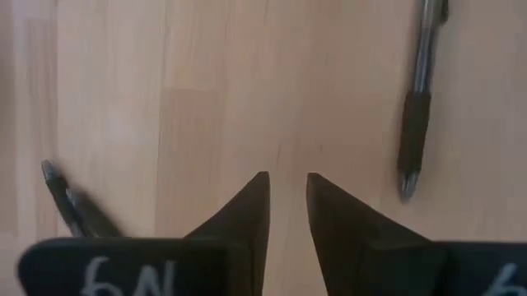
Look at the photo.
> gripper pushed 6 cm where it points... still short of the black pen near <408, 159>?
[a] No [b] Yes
[a]
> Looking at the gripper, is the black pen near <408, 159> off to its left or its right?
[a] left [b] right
[b]
